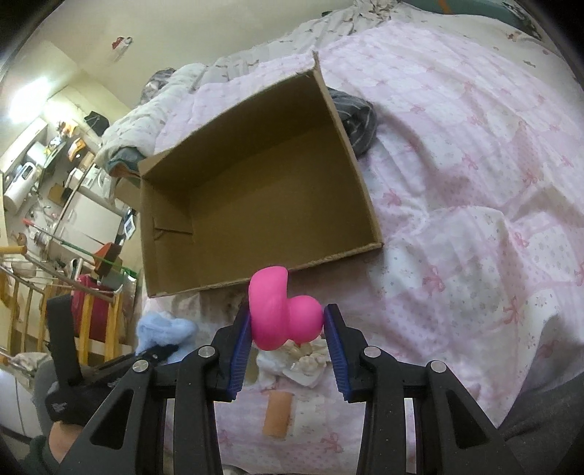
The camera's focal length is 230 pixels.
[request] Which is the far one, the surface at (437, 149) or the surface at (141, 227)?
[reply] the surface at (141, 227)
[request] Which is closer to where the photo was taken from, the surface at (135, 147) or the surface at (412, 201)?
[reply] The surface at (412, 201), by the look of it.
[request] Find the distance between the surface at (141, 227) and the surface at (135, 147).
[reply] Best guess: 44.8 cm.
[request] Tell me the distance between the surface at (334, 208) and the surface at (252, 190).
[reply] The distance is about 12.3 cm.
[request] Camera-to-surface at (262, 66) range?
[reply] Approximately 63.9 cm.
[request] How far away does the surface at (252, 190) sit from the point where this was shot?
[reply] 30.6 cm.
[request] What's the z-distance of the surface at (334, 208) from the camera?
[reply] It's about 25.6 cm away.
